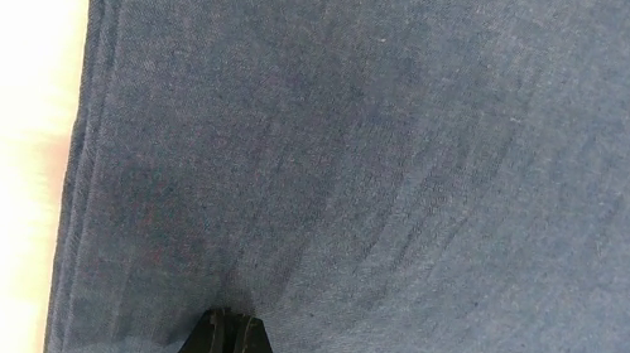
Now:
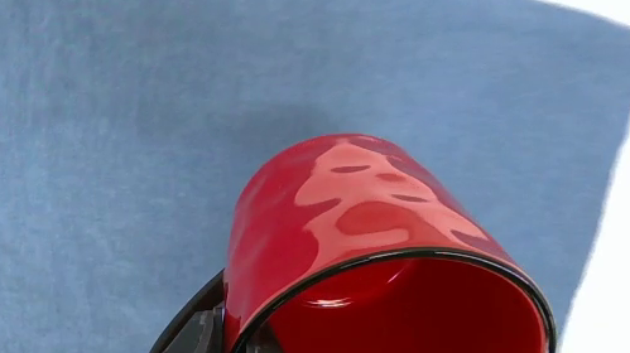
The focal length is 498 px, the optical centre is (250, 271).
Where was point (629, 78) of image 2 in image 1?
out of view
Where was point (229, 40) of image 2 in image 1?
out of view
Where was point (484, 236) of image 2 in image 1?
out of view
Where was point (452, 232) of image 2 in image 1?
moved
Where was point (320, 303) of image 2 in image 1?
out of view
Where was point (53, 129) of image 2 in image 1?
out of view
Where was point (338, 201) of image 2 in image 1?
out of view
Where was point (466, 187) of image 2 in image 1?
out of view
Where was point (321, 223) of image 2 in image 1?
out of view
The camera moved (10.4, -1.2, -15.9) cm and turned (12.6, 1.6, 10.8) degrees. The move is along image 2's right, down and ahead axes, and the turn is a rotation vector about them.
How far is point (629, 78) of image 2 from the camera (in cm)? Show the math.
Same point in image 1: out of view, so can't triangulate
Depth by eye ≈ 36.2 cm
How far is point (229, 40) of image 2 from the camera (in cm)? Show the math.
Same point in image 1: out of view, so can't triangulate
Depth by eye ≈ 26.7 cm
